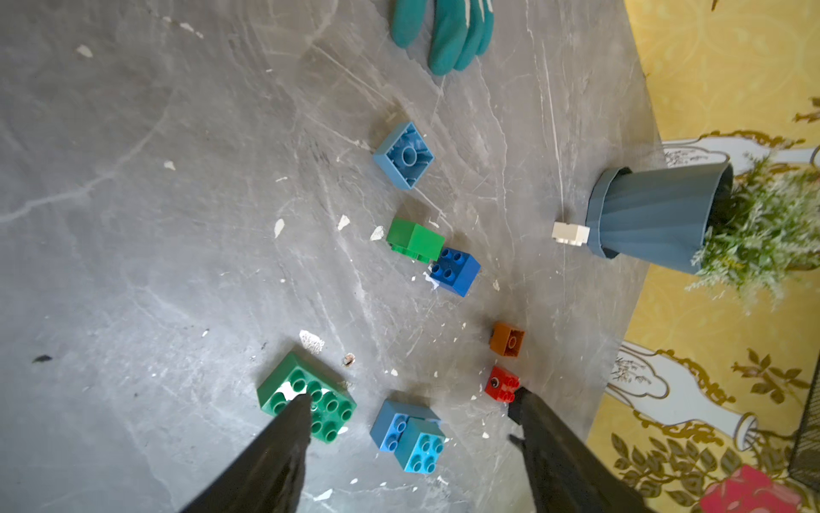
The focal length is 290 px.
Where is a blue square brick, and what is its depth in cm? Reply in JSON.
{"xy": [420, 447], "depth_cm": 23.8}
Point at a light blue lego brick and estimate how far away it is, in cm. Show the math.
Location: (402, 155)
Endpoints: (387, 137), (423, 173)
Size in the image = √((423 - 387)² + (173 - 137)²) = 51 px
Real size ≈ 3.5 cm
Depth = focal length · real size / size in the image = 290 · 3.5 / 51 = 19.9 cm
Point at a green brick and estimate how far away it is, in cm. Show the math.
Location: (414, 241)
Endpoints: (389, 230), (440, 252)
Size in the image = √((440 - 389)² + (252 - 230)²) = 56 px
Real size ≈ 4.3 cm
Depth = focal length · real size / size in the image = 290 · 4.3 / 56 = 22.3 cm
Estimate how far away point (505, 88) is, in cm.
28.0
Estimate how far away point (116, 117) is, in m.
0.134
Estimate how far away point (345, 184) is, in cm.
20.4
